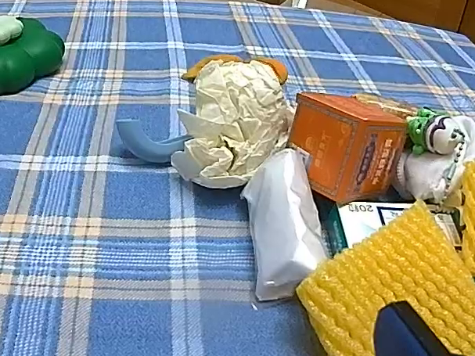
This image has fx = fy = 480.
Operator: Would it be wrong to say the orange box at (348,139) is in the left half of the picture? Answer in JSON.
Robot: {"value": "yes"}
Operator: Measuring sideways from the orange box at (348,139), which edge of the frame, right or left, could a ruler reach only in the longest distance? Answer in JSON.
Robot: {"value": "left"}
